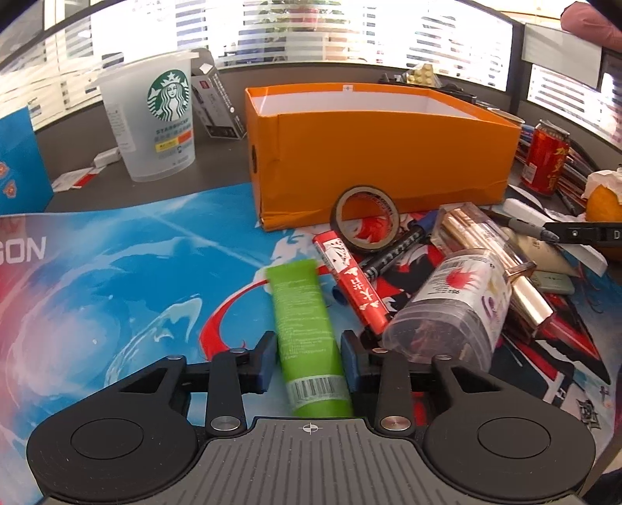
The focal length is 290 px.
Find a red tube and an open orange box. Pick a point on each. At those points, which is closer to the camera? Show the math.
Red tube: pixel (352, 277), depth ≈ 17.8 cm
Open orange box: pixel (373, 155), depth ≈ 22.2 cm
Depths: 17.8 < 22.2
Closer to the camera: red tube
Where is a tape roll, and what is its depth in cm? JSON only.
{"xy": [365, 217], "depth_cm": 26.8}
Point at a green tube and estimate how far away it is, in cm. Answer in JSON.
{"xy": [301, 310], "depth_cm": 16.9}
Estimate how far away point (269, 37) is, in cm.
39.8
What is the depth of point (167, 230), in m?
0.260
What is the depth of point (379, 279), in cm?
21.1
